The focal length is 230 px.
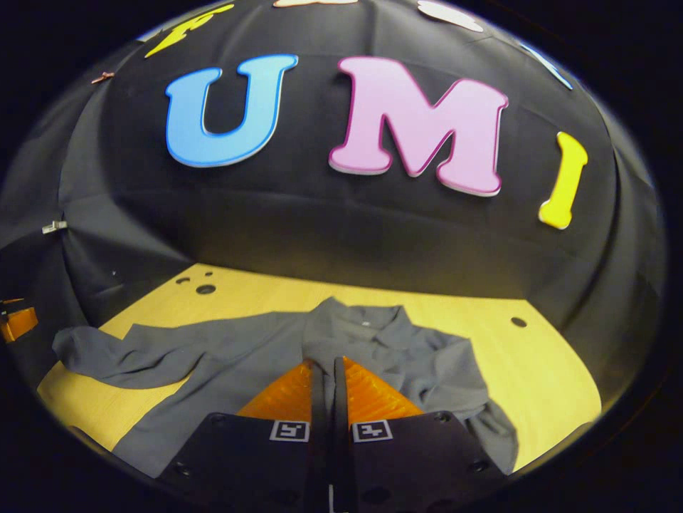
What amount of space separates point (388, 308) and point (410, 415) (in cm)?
42.8

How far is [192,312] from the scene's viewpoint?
16.27 inches

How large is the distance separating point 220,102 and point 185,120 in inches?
3.15

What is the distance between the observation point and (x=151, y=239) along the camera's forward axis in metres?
0.482

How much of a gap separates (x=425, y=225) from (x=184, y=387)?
0.567m

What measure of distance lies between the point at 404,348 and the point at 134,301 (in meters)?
0.667

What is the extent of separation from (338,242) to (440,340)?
0.327 meters

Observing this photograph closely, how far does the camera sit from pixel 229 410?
0.681 ft

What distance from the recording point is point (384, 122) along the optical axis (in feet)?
1.159

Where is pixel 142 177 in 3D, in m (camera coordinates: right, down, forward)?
(-0.516, -0.243, 0.392)

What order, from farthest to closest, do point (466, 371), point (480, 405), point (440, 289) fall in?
point (440, 289), point (466, 371), point (480, 405)

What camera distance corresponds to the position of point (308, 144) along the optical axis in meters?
0.387

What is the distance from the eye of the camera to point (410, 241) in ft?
1.653

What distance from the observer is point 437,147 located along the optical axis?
369 millimetres

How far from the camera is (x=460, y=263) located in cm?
53.3

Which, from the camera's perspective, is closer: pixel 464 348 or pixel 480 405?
pixel 480 405

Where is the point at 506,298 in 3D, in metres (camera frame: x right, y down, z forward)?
(0.548, 0.151, 0.596)

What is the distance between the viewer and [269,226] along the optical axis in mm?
497

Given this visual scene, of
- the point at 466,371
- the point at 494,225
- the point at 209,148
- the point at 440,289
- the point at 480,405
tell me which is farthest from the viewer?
the point at 440,289

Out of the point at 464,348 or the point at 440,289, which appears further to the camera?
the point at 440,289

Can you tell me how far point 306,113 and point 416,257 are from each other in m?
0.432

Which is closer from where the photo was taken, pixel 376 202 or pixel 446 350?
pixel 446 350

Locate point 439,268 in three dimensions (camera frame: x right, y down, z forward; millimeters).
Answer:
(251, 35, 546)
